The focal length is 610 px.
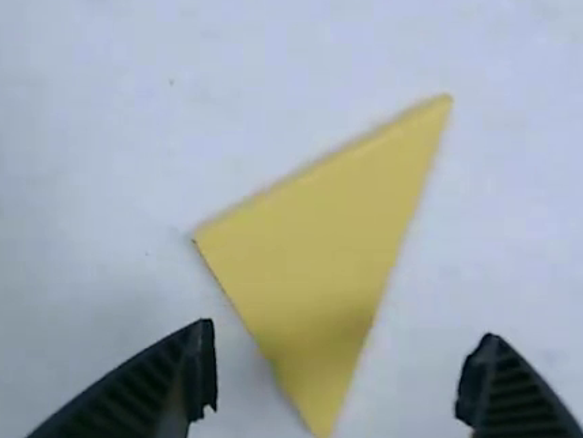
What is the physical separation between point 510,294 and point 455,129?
0.047m

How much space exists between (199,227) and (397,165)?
0.053 m

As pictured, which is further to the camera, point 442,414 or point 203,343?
point 442,414

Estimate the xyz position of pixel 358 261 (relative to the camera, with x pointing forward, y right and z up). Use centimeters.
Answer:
(16.3, 1.8, -1.1)

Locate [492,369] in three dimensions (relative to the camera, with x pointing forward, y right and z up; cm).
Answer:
(10.8, 3.5, -2.6)

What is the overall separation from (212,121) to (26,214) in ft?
0.184

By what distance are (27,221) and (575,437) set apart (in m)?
0.134

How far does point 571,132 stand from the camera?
0.151 metres

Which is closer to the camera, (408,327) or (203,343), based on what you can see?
(203,343)

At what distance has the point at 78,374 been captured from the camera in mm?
175

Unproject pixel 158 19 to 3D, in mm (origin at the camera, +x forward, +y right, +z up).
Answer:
(144, -31, 47)

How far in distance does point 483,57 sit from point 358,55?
29 mm

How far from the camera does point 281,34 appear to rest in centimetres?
14.5

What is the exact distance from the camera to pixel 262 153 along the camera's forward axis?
15.3cm

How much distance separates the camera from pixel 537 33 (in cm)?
14.4

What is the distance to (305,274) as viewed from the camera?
0.539ft

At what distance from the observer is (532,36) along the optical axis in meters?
0.145

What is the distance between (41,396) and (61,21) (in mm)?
107

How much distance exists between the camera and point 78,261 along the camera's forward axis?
163 mm

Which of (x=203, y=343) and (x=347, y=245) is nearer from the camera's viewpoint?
(x=203, y=343)

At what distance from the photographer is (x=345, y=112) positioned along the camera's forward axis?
0.492ft
